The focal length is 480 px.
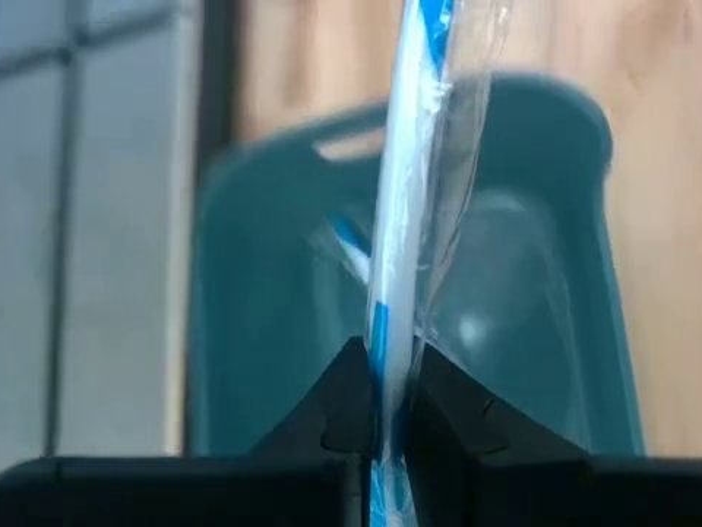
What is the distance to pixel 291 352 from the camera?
0.218m

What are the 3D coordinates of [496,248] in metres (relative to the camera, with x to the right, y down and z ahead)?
(0.062, -0.007, 0.204)

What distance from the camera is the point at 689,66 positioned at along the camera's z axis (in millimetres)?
186

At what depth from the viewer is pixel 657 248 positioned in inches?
7.26

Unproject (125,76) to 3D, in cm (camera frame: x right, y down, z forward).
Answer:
(-73.7, -60.8, 153.3)

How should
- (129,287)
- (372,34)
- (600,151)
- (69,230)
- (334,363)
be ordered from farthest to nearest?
(69,230)
(129,287)
(372,34)
(600,151)
(334,363)

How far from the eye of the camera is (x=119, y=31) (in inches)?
61.76

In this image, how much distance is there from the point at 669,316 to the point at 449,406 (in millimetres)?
153

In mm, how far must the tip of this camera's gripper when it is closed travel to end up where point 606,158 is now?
84

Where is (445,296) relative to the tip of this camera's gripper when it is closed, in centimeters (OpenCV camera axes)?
(3.3, -0.6, 10.2)

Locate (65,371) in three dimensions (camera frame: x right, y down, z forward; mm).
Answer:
(-924, 347, 1507)

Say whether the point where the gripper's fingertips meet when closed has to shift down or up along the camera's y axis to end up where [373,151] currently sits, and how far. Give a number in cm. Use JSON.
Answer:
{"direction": "up", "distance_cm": 6.3}

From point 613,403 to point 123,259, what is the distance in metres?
1.494

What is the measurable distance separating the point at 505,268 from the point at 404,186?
0.412 feet

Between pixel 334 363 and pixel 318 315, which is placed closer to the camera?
pixel 334 363

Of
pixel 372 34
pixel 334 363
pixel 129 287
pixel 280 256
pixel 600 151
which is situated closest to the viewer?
pixel 334 363

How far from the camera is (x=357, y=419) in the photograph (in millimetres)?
67

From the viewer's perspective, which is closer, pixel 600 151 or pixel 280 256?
pixel 600 151

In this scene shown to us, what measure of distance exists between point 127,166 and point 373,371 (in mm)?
1596

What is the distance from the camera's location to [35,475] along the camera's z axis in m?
0.033

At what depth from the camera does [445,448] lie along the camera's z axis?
67 millimetres

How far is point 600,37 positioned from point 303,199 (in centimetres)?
14.3

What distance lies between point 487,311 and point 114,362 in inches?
57.72

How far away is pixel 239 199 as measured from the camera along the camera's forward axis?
0.614ft

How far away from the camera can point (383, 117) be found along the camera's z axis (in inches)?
6.40

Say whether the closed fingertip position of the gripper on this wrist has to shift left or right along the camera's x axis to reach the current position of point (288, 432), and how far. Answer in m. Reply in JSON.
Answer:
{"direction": "left", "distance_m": 0.017}
